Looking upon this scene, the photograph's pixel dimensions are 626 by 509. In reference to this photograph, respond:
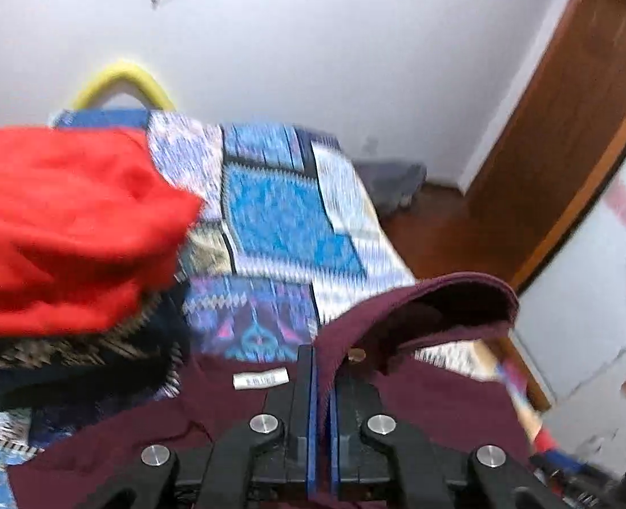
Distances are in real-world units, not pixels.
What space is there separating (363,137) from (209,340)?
1597 millimetres

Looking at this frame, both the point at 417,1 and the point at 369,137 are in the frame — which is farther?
the point at 369,137

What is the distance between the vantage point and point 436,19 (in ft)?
4.41

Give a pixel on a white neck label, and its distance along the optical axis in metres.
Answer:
(261,380), 0.387 metres

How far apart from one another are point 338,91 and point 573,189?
1.34m

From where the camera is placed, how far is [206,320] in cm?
42.4

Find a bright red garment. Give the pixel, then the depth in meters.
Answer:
(39, 230), 0.174 meters

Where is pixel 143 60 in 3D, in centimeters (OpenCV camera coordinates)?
(-66.6, -75.9, 110.5)

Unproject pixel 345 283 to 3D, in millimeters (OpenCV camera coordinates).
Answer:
(56, 50, 600)

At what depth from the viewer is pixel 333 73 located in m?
1.45

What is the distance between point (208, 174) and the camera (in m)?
0.65

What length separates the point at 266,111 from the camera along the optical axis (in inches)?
58.65

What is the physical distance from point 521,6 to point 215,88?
1725 millimetres

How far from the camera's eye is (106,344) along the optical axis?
0.850ft

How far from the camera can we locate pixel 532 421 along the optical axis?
1.453 feet

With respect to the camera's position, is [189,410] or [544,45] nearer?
[189,410]

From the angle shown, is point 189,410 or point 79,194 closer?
point 79,194

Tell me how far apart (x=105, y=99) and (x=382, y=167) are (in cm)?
132.1

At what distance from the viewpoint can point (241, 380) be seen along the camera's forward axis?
381 millimetres

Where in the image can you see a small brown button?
(355, 354)
